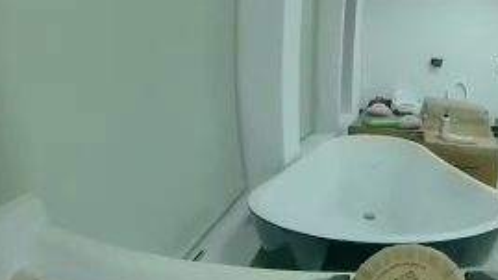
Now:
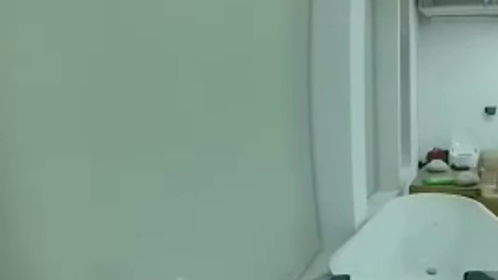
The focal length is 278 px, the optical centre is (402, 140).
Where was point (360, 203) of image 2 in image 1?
[290, 139]
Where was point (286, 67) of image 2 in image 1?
out of view
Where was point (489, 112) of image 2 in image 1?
[435, 63]
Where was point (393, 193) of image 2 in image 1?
[330, 135]
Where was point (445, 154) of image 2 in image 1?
[387, 102]
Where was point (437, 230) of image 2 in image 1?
[377, 174]
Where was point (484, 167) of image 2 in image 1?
[427, 114]
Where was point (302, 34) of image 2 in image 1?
out of view
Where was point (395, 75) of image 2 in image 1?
[339, 8]
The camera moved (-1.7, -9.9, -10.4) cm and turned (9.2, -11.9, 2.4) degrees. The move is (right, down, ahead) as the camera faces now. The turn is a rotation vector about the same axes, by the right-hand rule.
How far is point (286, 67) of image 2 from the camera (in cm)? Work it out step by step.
Same point in image 1: out of view, so can't triangulate
Depth ≈ 88.0 cm
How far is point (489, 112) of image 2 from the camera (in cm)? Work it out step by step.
Same point in image 1: (435, 63)
Lens distortion: small
With the camera's turn undone = (435, 63) rotated by (-9.2, 11.9, -2.4) degrees = (492, 105)
Parallax in y = 105 − 112 = -7 px, too small to triangulate
Depth ≈ 416.1 cm
